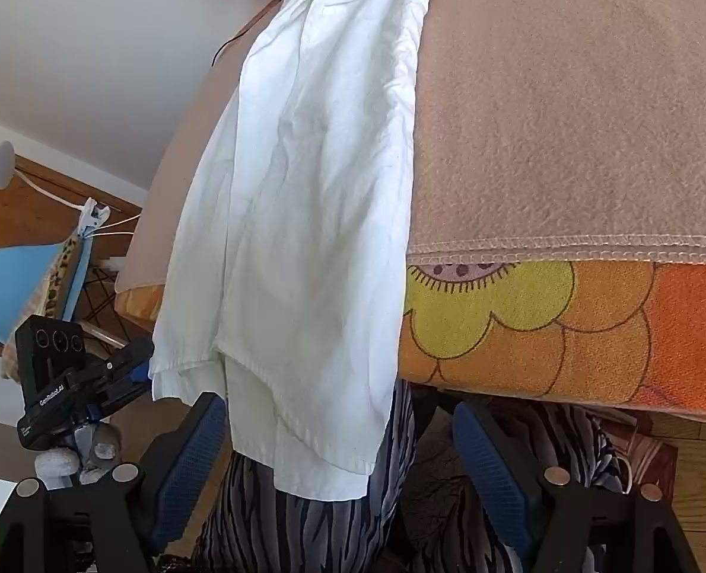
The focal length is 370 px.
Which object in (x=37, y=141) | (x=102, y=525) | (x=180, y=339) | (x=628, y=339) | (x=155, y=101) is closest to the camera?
(x=102, y=525)

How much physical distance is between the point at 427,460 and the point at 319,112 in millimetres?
363

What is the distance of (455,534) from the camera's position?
0.771ft

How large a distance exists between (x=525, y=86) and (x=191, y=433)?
17.7 centimetres

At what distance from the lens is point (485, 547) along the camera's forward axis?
210mm

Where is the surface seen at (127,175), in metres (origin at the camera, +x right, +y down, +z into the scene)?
(-1.092, -0.567, 1.499)

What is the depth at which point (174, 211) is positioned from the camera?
16.59 inches

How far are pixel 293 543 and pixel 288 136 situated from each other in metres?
0.299

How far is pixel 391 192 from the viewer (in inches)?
5.55

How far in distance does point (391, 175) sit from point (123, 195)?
6.238ft

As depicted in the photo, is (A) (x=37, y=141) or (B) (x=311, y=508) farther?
(A) (x=37, y=141)

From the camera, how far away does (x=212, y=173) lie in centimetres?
25.3

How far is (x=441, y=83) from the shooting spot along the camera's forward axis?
0.162 m

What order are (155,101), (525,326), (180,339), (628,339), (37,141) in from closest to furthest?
(628,339) → (525,326) → (180,339) → (155,101) → (37,141)

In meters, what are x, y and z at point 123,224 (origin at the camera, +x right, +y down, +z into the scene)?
(-1.119, -0.320, 1.535)

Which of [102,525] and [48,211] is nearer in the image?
[102,525]

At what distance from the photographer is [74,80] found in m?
0.786

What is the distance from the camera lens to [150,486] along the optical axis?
6.6 cm

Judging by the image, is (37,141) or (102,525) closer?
(102,525)

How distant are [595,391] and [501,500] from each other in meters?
0.040

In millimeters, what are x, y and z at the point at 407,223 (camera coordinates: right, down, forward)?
(22, -25, 143)

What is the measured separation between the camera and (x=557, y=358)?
0.093m

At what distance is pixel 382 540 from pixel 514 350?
0.270 m
